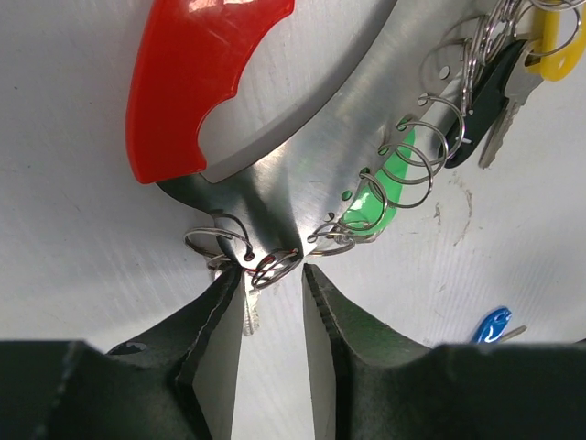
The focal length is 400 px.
The actual distance between the spot at pixel (518, 76) and the spot at pixel (579, 295) is close to 223 mm.
The camera sees the spot at pixel (518, 76) at a depth of 147 mm.
The depth at the spot at pixel (383, 266) is 191 mm.
The spot at pixel (441, 208) has a depth from the camera of 180 mm.
In the depth comparison of the spot at pixel (532, 115) and the spot at pixel (579, 295), the closer one is the spot at pixel (532, 115).
